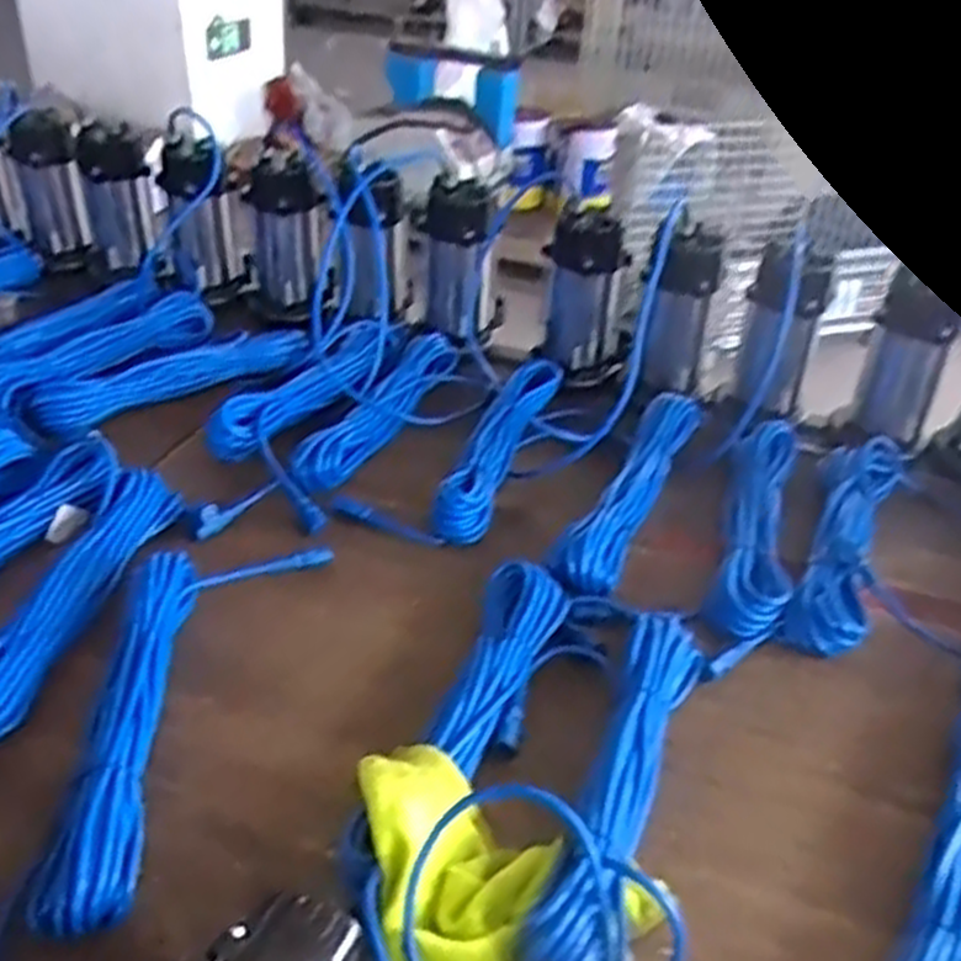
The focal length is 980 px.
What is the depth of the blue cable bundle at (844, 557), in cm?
104.7
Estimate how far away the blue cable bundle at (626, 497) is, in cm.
107.4
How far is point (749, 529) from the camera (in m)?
1.016
